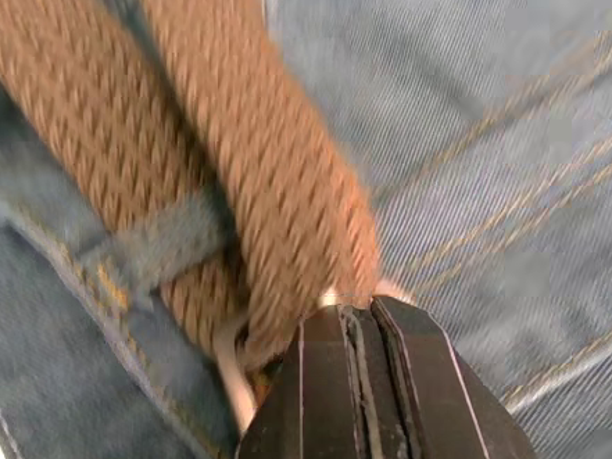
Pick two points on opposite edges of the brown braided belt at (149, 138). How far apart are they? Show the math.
Real span ≈ 5.4 cm
Opposite edges: (81, 190), (272, 46)
Span in the image = √((272 − 81)² + (190 − 46)²) = 239 px
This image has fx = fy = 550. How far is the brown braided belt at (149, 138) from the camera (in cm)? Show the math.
Depth = focal length × real span ÷ span in the image = 550 × 5.4 ÷ 239 = 12.4 cm
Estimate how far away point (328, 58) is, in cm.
17.2
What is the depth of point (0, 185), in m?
0.12
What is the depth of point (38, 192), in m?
0.12
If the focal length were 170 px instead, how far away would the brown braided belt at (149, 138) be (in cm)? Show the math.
Depth = focal length × real span ÷ span in the image = 170 × 5.4 ÷ 239 = 3.8 cm
